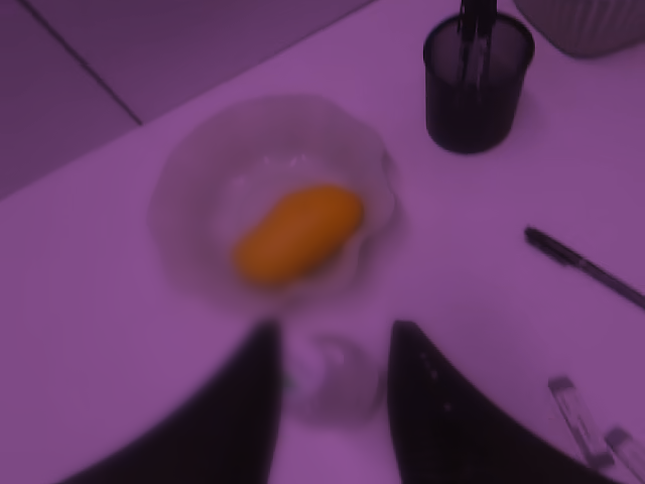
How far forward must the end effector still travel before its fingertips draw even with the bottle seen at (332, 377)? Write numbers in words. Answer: ten centimetres
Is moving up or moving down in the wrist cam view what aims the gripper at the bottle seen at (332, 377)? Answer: down
